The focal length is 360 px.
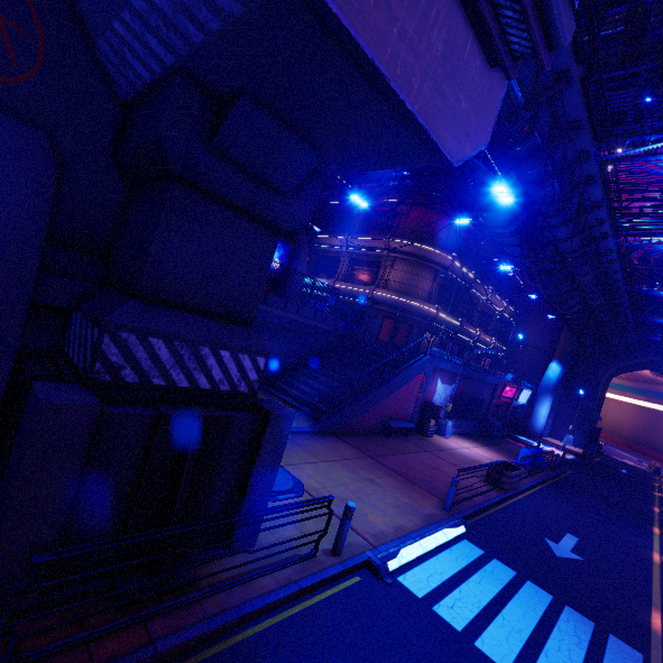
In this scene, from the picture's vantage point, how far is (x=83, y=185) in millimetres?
6176

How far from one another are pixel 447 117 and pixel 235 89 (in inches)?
114

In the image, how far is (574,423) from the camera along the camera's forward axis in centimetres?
4080

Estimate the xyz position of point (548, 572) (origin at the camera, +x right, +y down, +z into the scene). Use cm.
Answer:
(593, 663, 1008)

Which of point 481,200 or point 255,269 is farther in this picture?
point 481,200

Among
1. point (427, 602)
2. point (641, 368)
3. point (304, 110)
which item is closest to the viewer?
point (304, 110)

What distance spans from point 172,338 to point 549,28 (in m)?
6.49

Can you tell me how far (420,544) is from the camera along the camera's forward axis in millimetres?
9081

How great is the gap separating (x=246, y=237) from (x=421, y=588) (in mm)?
7942

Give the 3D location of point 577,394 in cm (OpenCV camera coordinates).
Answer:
(2786, 713, 4156)

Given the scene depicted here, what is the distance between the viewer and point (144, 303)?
17.4ft

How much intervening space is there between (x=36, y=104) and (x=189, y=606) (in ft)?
26.2

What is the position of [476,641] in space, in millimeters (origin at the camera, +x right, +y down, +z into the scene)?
(2615, 5624, 6647)

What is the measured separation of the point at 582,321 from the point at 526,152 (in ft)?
70.9

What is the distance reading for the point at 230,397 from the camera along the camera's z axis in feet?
21.4

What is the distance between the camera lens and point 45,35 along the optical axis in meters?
5.42

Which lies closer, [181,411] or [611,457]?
[181,411]

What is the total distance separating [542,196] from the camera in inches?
512

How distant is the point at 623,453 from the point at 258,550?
63.6m

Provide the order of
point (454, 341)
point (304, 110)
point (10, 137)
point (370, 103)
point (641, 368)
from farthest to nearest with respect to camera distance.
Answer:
point (641, 368) > point (454, 341) > point (10, 137) > point (304, 110) > point (370, 103)

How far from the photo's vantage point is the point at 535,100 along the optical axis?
9193mm

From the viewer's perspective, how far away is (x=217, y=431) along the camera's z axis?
5.82 metres

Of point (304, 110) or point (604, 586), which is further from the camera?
point (604, 586)
